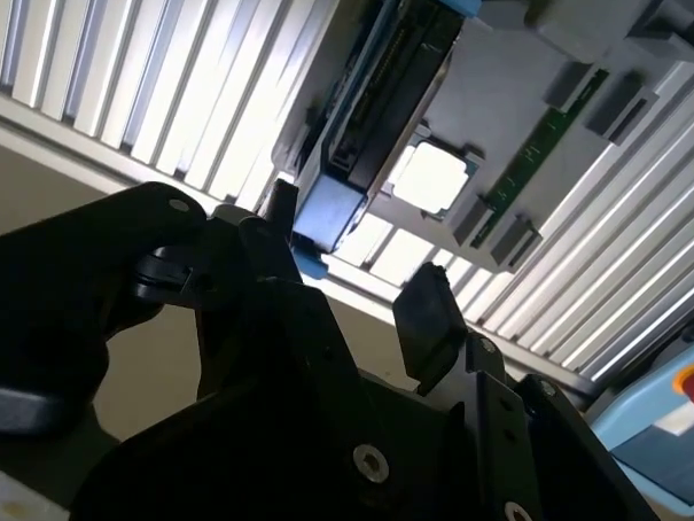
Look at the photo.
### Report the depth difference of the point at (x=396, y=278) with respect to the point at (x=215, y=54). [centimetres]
~8.8cm.

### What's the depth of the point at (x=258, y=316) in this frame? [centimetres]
~8.6cm.

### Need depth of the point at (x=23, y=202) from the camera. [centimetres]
~33.7cm.

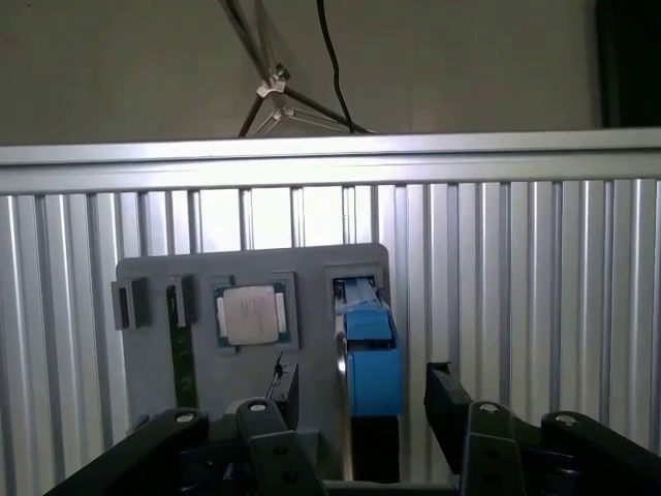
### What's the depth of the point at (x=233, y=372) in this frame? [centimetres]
~30.9cm.

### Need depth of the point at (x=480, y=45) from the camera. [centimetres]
~107.3cm.

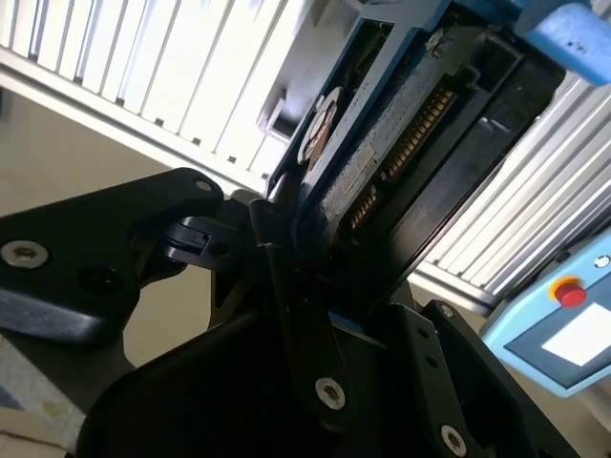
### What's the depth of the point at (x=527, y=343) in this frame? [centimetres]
~49.6cm.

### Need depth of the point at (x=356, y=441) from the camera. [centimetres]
~6.4cm.

